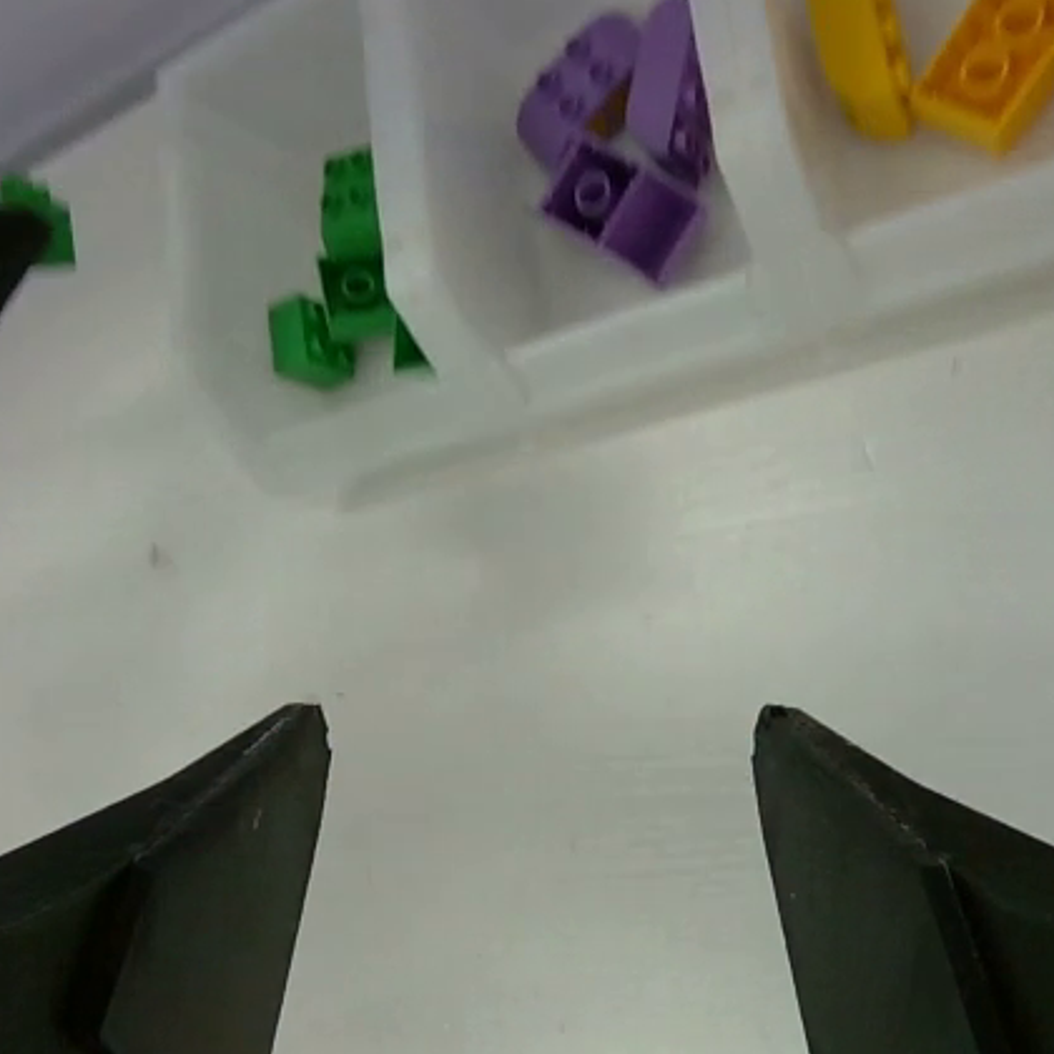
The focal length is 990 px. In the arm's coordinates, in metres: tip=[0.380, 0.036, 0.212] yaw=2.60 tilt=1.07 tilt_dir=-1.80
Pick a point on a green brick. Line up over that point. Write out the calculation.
Green brick: pixel (307, 355)
Where the gripper would land: (854, 719)
Offset right in the image ≈ -0.213 m
Offset up in the image ≈ 0.154 m
Image right, in the arm's axes = (cos(yaw), sin(yaw)) = (cos(2.60), sin(2.60)) = (-0.857, 0.516)
Image up, in the arm's axes = (-sin(yaw), cos(yaw)) = (-0.516, -0.857)
Move = offset right × image right + offset up × image up = -0.213 × (-0.857, 0.516) + 0.154 × (-0.516, -0.857) = (0.103, -0.242) m
New position = tip + move = (0.380, 0.036) + (0.103, -0.242) = (0.483, -0.206) m
Distance to move = √(0.103² + (-0.242)²) = 0.263 m
Lined up to begin with (within 0.02 m)? 0.263 ≥ 0.02, so no
